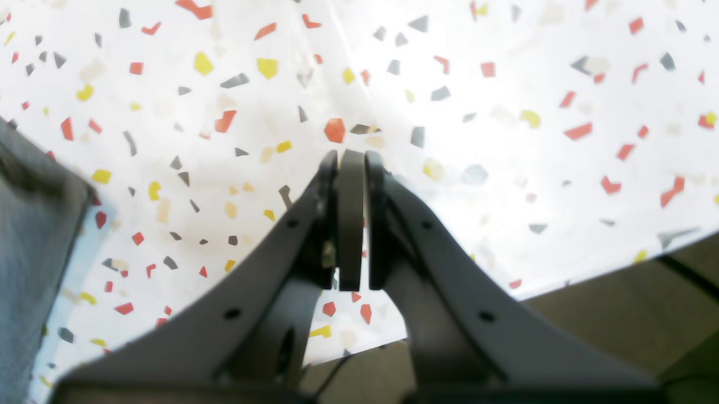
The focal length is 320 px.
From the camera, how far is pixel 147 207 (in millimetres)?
200

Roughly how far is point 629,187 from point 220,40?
0.239 meters

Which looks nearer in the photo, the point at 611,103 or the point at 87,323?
the point at 611,103

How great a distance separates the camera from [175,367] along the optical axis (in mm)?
46

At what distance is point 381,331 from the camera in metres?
0.196

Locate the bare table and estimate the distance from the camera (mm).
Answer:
(508, 80), 167 mm

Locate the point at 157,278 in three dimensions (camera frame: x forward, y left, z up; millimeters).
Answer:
(211, 135, -52)

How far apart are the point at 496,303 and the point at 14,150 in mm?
274

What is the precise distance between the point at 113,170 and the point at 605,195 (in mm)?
292

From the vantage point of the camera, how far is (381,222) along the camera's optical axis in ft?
0.300

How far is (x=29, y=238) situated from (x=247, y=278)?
23.4cm

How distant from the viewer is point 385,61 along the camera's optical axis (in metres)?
0.169

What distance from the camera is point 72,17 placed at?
17.6 centimetres

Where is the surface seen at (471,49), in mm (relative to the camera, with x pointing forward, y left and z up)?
(165, -58, 79)

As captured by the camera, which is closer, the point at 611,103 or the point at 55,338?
the point at 611,103

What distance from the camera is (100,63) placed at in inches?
7.11

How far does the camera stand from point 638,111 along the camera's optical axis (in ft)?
0.548
